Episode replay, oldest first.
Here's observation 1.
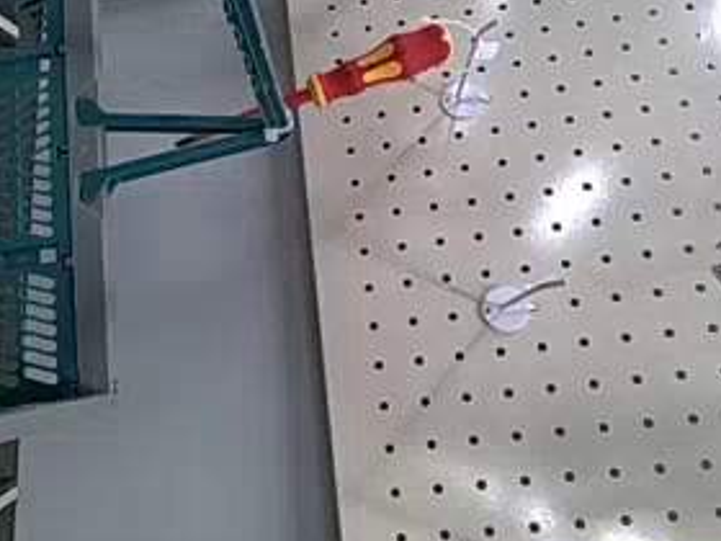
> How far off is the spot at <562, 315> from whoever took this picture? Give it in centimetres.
Approximately 41.9cm.
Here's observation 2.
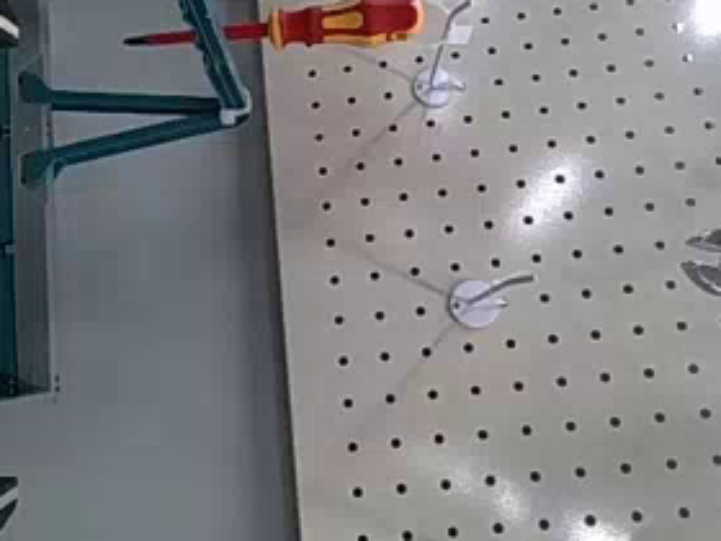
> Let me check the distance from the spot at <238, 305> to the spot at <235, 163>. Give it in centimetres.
roughly 12.2cm
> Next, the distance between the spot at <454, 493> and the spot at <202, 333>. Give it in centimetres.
Best guess: 21.5cm.
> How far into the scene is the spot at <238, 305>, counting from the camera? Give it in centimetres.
I'd estimate 43.2cm.
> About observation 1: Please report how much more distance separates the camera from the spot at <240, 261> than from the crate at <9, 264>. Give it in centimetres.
16.9cm farther.
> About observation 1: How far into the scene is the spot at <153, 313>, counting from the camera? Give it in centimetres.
About 45.5cm.
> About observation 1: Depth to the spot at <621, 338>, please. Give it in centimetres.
Looks like 41.4cm.
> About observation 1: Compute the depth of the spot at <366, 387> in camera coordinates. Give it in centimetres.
The spot at <366, 387> sits about 40.7cm away.
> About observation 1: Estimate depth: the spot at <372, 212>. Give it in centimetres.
Somewhere near 44.3cm.
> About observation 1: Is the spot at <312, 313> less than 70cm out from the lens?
Yes.
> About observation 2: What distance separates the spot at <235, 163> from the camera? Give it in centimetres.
I'd estimate 46.2cm.
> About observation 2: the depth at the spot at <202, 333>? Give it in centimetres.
Maybe 42.6cm.
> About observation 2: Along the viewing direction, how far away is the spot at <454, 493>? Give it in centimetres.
The camera is 37.5cm from the spot at <454, 493>.
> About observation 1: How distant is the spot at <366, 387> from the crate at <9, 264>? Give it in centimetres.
Around 24.8cm.
